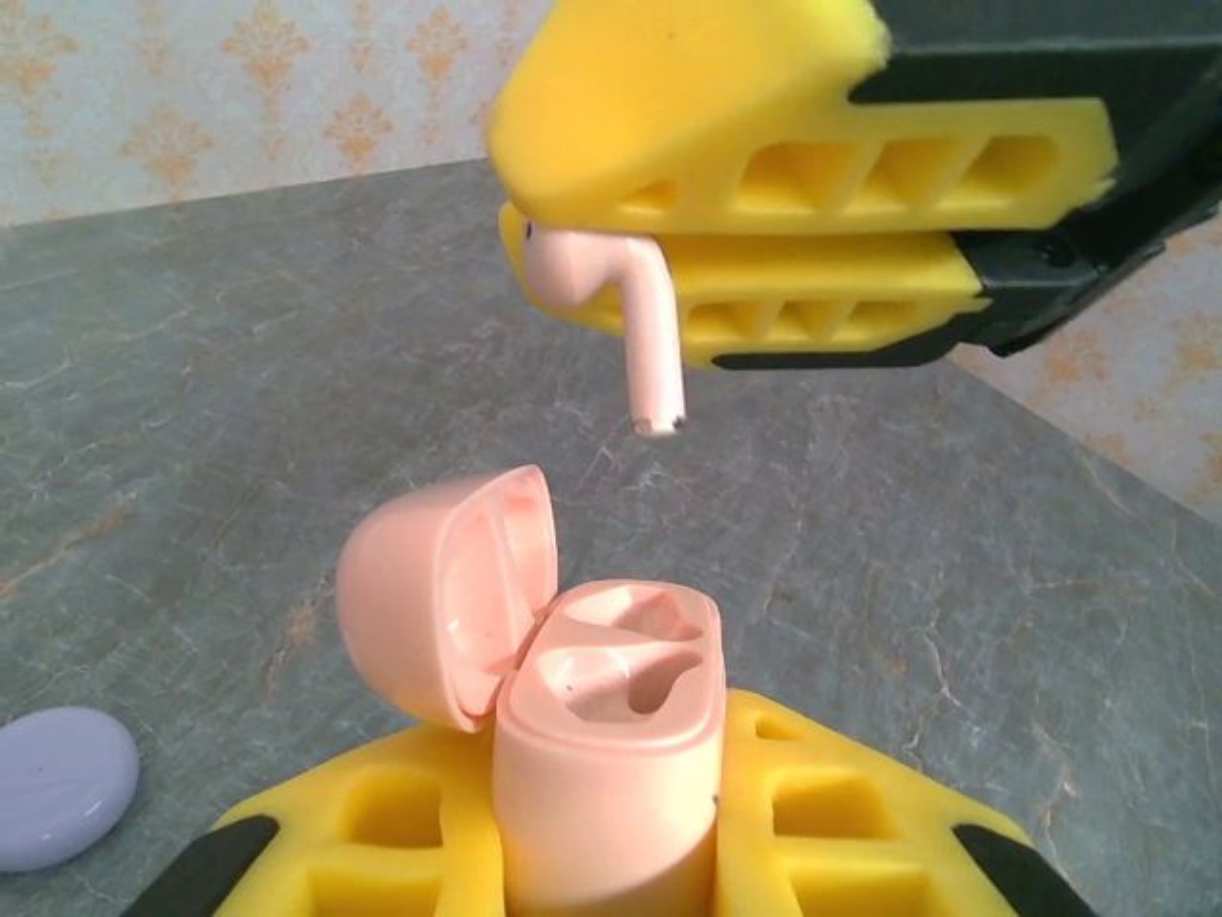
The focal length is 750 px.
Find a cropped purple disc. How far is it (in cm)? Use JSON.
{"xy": [69, 759], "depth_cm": 23.7}
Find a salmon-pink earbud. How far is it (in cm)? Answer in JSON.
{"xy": [569, 266], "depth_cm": 8.3}
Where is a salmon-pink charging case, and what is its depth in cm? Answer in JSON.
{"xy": [596, 679], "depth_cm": 7.5}
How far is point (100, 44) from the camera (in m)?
0.438
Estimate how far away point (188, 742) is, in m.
0.268
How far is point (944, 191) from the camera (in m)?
0.081
